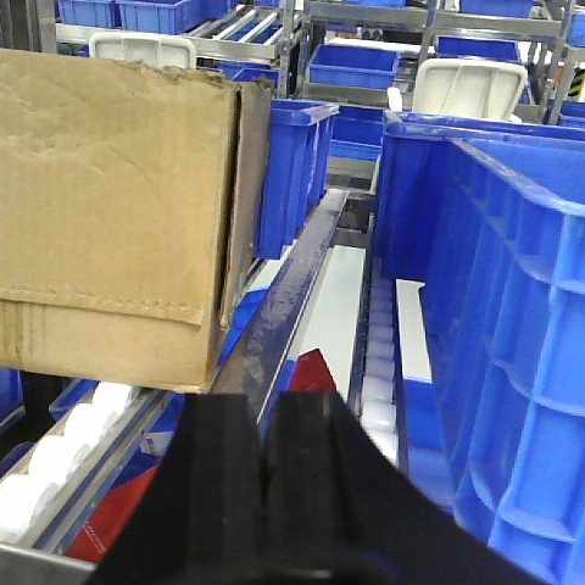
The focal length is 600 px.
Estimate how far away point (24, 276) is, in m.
0.37
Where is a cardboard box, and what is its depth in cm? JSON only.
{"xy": [63, 204], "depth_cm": 35.0}
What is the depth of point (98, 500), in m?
0.33
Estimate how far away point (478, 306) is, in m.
0.34
